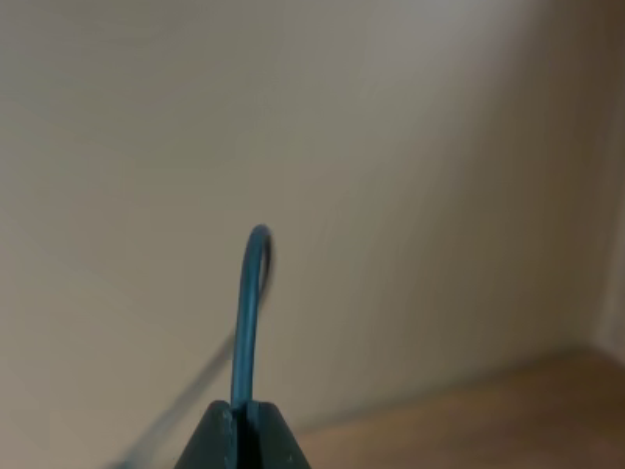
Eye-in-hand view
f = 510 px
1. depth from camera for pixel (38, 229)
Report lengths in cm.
Roughly 53.5 centimetres.
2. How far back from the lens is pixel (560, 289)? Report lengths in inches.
I'd estimate 32.6 inches.
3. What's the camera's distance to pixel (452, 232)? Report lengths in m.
About 0.722 metres from the camera.
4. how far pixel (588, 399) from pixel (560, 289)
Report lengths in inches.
Looks like 6.6 inches.
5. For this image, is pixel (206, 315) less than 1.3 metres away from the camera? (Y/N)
Y
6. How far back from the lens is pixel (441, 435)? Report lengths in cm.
The depth is 76.9 centimetres.
